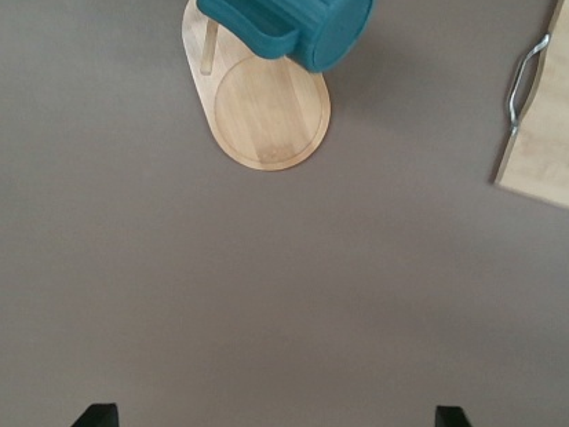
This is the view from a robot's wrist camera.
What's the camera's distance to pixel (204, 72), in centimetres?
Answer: 57.7
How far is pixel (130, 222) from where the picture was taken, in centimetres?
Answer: 63.0
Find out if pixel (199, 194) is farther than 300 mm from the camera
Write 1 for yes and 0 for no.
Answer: 1
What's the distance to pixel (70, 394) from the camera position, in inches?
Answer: 26.0
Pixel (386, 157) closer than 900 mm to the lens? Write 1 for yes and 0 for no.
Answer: 1
